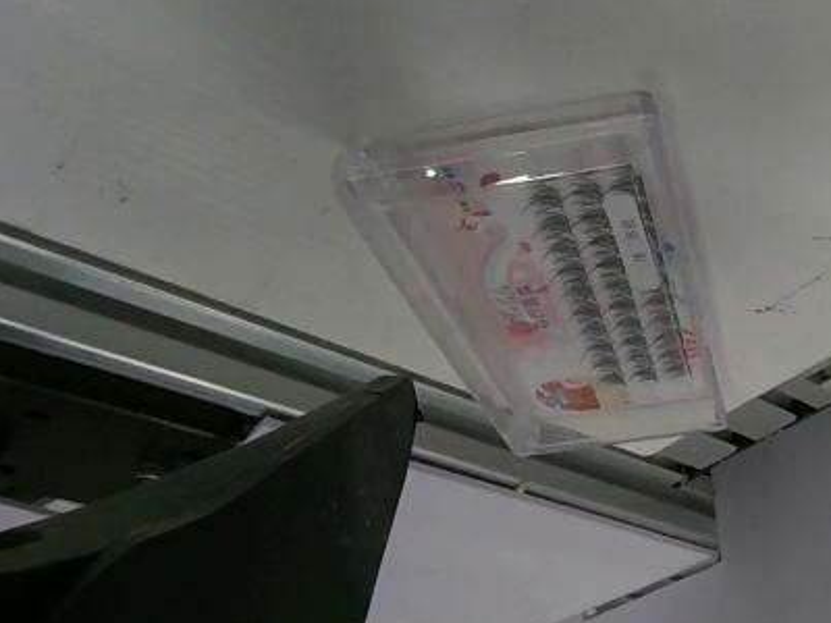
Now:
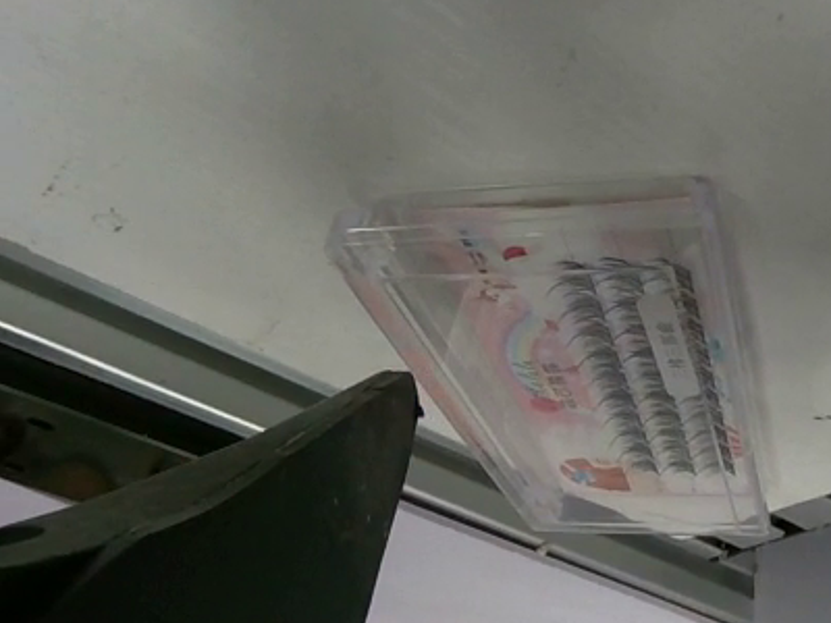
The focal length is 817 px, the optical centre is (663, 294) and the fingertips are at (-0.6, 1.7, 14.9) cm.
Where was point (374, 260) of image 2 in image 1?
[372, 196]
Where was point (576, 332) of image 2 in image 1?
[546, 250]
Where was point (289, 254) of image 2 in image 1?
[286, 204]
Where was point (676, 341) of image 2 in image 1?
[637, 235]
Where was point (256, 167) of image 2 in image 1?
[260, 121]
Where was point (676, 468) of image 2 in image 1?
[640, 377]
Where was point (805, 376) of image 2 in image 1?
[744, 268]
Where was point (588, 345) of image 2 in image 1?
[558, 262]
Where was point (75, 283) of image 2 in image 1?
[65, 270]
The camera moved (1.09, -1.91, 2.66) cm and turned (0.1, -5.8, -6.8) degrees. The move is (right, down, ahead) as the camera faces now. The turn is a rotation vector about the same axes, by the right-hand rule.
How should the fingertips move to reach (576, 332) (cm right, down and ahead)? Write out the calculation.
Same point in image 1: (546, 250)
Lens distortion: small
Without the rotation = (546, 250) rotated by (-0.1, 5.8, 6.8) degrees = (635, 243)
Parallax in y = 243 - 332 = -89 px
Pixels from centre = 243 - 294 = -51 px
Depth = (focal length × move down - pixels from centre × move ahead) / parallax = (817 × (-1.91) - (-51) × 2.66) / (-89) = (-1560.47 - (-135.66)) / (-89) = -1424.81 / (-89) = 16.0 cm
Right of the camera = (x - centre x) × depth / focal length = (576 - 663) × 16.0 / 817 = -1.7 cm
Down from the camera = (y - centre y) × depth / focal length = (332 - 294) × 16.0 / 817 = 0.7 cm
Offset = (right, down, depth) - fingertips = (-1.7, 0.7, 16.0) - (-0.6, 1.7, 14.9) = (-1.1, -1.0, 1.1) cm
Is that point where the fingertips would close? maybe
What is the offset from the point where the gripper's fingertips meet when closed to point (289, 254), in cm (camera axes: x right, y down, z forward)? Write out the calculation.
Same point in image 1: (286, 204)
Lens distortion: small
Without the rotation = (286, 204) rotated by (-0.1, 5.8, 6.8) degrees = (395, 171)
Parallax in x = 395 - 289 = 106 px
Pixels from centre = 395 - 663 = -268 px
Depth = (focal length × move right - pixels from centre × move ahead) / parallax = (817 × 1.09 - (-268) × 2.66) / 106 = (890.53 - (-712.88)) / 106 = 1603.41 / 106 = 15.1 cm
Right of the camera = (x - centre x) × depth / focal length = (289 - 663) × 15.1 / 817 = -6.9 cm
Down from the camera = (y - centre y) × depth / focal length = (254 - 294) × 15.1 / 817 = -0.7 cm
Offset = (right, down, depth) - fingertips = (-6.9, -0.7, 15.1) - (-0.6, 1.7, 14.9) = (-6.3, -2.4, 0.2) cm
Is that point where the fingertips would close? no
